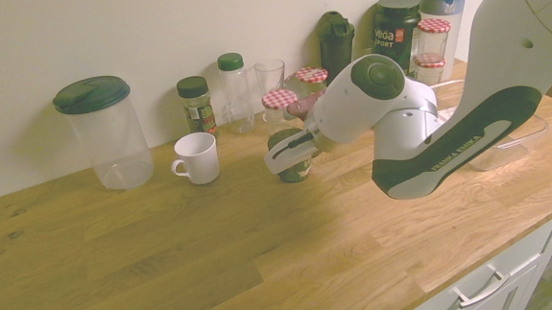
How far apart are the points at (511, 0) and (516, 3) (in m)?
0.006
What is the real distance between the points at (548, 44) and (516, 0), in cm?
4.4
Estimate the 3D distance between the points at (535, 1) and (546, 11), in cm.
1.2
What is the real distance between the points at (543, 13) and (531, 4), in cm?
1.2
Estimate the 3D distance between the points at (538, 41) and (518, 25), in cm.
2.0
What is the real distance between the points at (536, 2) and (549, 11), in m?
0.012
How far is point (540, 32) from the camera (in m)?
0.296
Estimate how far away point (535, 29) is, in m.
0.297
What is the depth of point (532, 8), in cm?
29.3
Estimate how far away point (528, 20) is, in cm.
29.8
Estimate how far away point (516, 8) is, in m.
0.304
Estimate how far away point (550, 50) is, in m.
0.300
